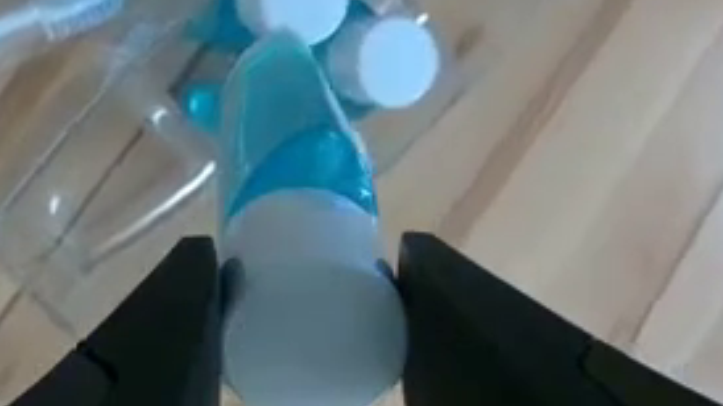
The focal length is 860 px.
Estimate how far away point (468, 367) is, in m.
0.079
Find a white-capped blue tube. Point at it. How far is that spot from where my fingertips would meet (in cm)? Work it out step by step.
Where the fingertips would meet: at (324, 280), depth: about 10.9 cm
White-capped blue tube: at (312, 328), depth: about 9.6 cm
Ahead = object depth - fingertip depth = 9.6 - 10.9 = -1.3 cm
Right of the fingertips: about -0.3 cm
Down from the fingertips: about 0.3 cm
Straight-line distance = sqrt(ahead^2 + right^2 + down^2) = sqrt((-1.3)^2 + (-0.3)^2 + 0.3^2) = 1.4 cm
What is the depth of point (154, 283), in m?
0.090
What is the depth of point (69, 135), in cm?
28.9
